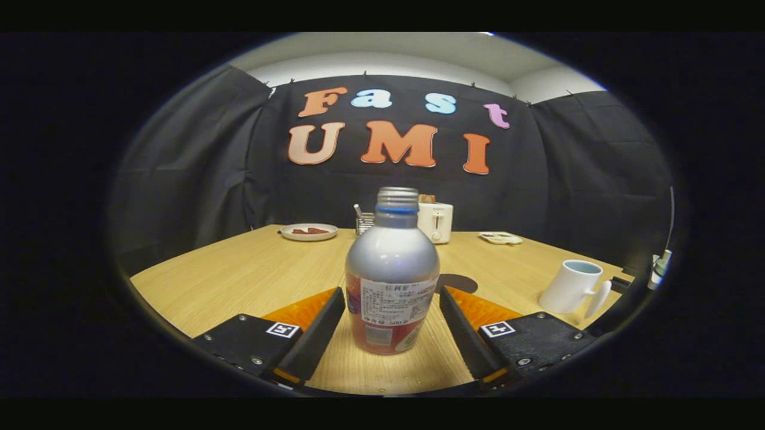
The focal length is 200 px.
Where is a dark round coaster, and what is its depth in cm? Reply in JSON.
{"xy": [458, 282], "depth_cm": 34.8}
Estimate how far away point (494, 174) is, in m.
0.927
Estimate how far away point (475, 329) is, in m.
0.082
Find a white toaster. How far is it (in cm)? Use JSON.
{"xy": [435, 221], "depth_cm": 65.6}
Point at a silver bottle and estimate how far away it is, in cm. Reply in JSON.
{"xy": [391, 256], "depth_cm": 11.9}
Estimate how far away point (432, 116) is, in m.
0.889
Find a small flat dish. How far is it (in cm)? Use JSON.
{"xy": [501, 237], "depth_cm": 71.7}
